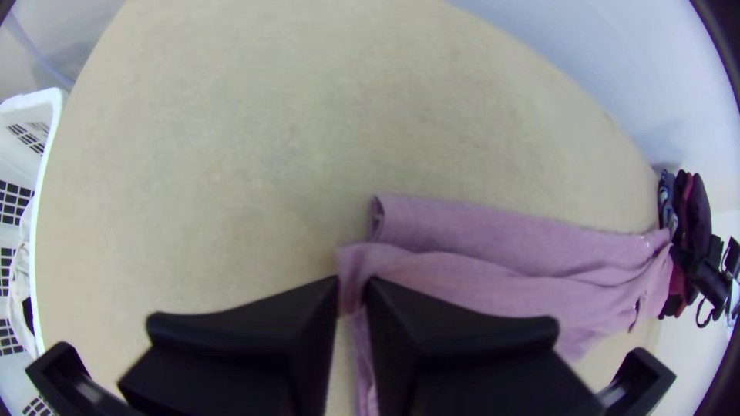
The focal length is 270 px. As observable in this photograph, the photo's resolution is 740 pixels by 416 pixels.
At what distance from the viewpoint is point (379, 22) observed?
0.516ft

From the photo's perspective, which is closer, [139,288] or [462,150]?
[139,288]

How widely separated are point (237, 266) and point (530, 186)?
0.20 m

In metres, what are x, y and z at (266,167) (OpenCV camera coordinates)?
(-0.044, -0.024, 0.133)

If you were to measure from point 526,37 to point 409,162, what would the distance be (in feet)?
0.88

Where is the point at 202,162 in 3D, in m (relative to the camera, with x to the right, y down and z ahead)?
(-0.080, -0.028, 0.126)

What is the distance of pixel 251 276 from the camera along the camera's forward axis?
0.412ft

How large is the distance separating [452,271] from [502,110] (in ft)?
0.43

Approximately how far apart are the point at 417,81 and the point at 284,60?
0.09 metres

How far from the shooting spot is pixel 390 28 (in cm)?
15.8

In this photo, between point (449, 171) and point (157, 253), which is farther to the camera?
point (449, 171)

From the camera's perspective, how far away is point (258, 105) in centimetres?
13.5

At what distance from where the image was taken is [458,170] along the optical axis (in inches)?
6.07

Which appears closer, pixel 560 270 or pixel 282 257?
pixel 282 257

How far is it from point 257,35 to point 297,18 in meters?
0.03

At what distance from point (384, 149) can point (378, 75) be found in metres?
0.05

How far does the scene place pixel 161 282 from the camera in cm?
11.5

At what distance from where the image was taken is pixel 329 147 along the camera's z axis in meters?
0.14

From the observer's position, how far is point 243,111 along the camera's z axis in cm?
13.3

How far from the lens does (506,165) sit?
0.16 metres

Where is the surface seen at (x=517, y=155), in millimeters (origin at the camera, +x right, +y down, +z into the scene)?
(124, -43, 167)
